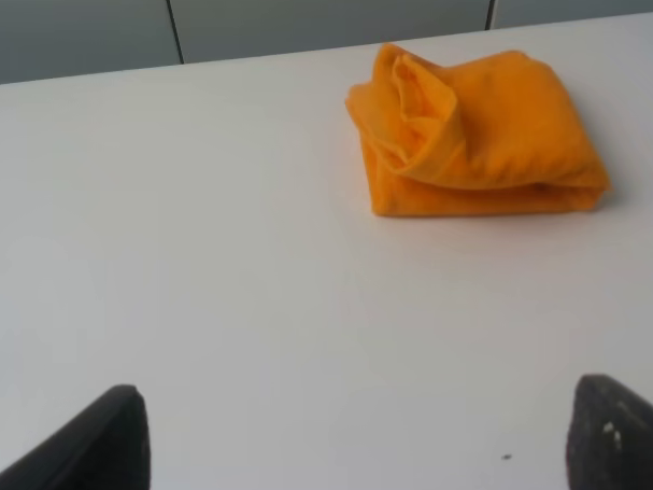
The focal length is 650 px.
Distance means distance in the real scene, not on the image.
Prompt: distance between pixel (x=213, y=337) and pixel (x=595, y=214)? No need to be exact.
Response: ~32 centimeters

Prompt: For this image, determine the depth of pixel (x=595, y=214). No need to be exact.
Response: ~53 centimeters

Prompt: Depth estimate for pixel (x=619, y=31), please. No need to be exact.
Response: ~71 centimeters

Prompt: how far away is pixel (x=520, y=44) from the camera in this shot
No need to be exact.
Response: ~70 centimeters

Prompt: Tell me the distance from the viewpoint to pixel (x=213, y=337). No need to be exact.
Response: ~46 centimeters

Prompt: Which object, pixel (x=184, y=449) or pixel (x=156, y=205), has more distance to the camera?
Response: pixel (x=156, y=205)

